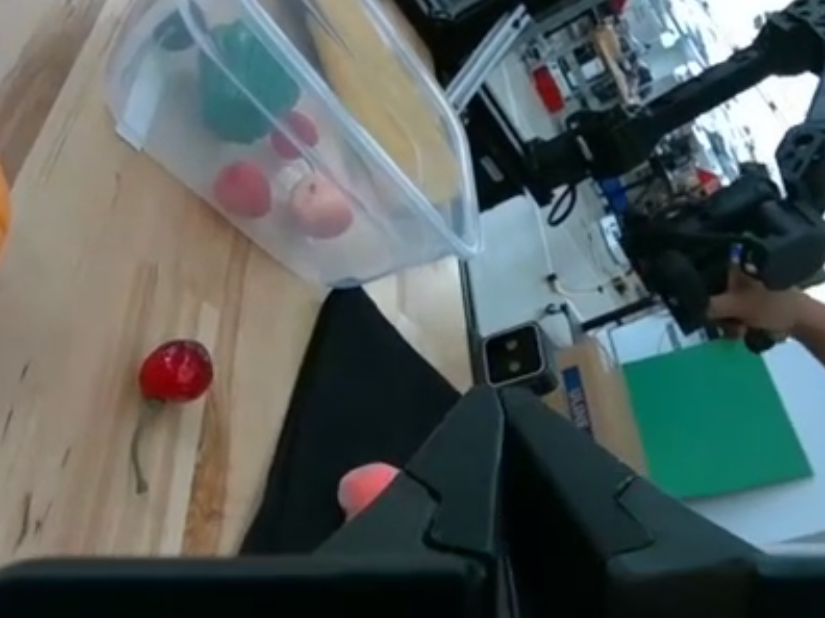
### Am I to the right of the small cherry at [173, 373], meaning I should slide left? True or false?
true

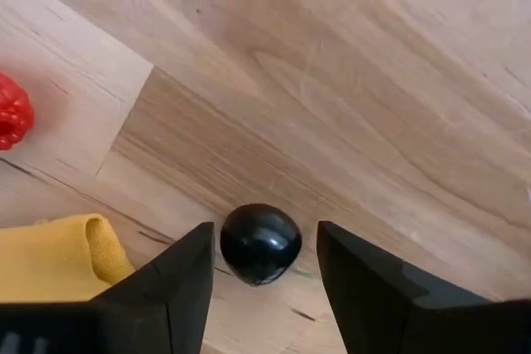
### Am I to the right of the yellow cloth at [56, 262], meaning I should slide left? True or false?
true

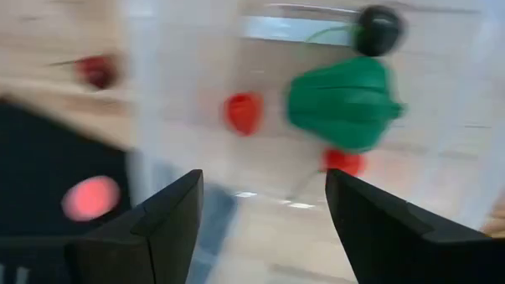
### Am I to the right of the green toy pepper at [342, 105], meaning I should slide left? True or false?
false

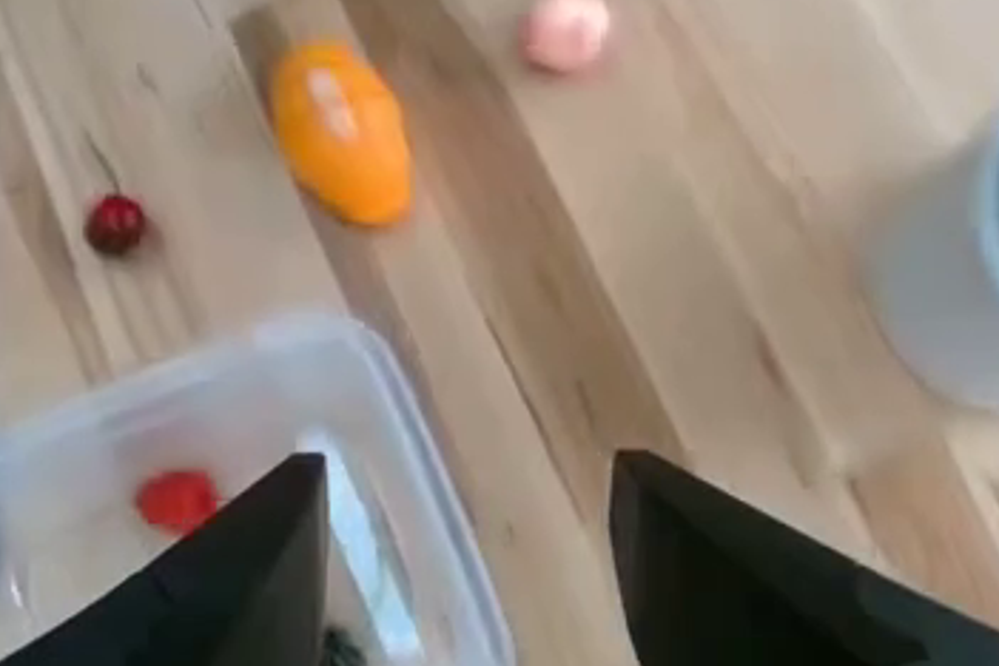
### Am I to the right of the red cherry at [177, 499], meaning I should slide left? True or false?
true

